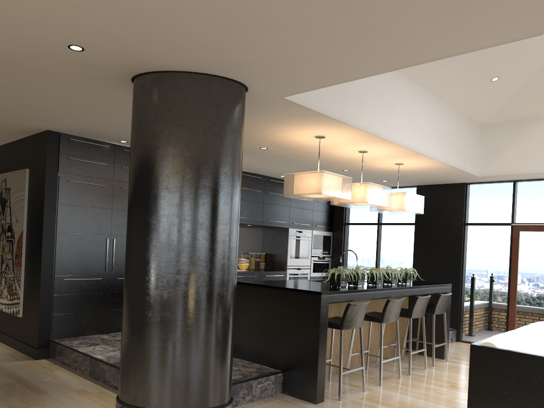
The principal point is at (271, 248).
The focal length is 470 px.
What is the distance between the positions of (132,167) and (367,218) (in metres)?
6.54

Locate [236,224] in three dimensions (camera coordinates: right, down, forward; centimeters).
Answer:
(-28, -19, 370)

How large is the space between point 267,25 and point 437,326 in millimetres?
5256

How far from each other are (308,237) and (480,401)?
5723 millimetres

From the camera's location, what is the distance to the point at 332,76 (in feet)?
11.3

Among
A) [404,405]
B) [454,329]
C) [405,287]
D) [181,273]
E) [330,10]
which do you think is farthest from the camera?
[454,329]

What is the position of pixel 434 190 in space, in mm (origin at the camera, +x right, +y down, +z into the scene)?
(2914, -1047, 8392)

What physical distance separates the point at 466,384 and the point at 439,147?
9.99ft

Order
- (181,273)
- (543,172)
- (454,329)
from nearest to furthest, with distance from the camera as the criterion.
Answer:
(181,273), (543,172), (454,329)

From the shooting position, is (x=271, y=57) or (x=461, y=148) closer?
(x=271, y=57)

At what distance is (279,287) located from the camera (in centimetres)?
480

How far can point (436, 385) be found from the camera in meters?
5.30

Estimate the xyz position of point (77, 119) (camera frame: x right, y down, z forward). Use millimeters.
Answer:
(-2085, -1387, 5037)

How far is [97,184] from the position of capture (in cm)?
602

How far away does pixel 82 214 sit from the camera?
5884 millimetres

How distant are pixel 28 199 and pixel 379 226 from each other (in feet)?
20.1

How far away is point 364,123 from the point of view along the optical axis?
4908mm

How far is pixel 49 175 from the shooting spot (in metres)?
5.59

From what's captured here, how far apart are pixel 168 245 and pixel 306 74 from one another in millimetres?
1604

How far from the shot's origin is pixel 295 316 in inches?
183

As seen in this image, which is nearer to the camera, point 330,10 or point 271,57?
point 330,10

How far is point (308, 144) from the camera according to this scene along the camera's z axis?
224 inches

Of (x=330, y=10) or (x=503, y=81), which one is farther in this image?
(x=503, y=81)
